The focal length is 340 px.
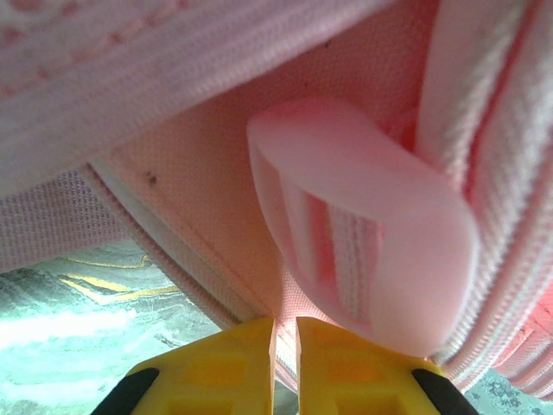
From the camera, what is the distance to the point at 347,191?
0.061 meters

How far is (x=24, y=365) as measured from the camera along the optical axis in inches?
3.61

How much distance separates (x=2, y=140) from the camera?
0.056 m

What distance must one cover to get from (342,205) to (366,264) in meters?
0.013

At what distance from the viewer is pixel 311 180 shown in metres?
0.064

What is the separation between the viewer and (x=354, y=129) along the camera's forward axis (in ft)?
0.217

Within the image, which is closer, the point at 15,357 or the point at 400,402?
the point at 400,402

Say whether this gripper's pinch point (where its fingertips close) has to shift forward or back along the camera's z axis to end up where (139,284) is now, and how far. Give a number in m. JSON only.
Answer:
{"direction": "forward", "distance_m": 0.018}

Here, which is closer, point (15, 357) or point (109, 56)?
point (109, 56)

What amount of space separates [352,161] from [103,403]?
5.9cm

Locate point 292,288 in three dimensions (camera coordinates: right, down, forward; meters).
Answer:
(0.003, 0.022, 0.094)

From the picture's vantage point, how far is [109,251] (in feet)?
0.328

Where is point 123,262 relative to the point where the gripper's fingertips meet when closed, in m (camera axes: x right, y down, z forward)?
(-0.050, -0.018, 0.011)

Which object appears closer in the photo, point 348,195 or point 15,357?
point 348,195

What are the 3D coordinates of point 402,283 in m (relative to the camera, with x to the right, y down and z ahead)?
(0.022, 0.014, 0.061)

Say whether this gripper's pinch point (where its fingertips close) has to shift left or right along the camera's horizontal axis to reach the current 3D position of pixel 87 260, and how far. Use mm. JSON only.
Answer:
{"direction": "left", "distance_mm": 56}

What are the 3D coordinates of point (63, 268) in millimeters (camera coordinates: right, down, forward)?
(-60, 17, 92)

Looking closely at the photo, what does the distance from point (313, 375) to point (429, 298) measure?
0.083 feet

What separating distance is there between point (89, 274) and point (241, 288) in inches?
1.87

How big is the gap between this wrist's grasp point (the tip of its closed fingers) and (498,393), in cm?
69.5

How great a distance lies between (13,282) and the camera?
8.4 cm

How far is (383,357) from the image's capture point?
0.068 meters

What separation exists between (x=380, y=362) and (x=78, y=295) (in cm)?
8.4

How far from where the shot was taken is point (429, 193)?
0.059 meters
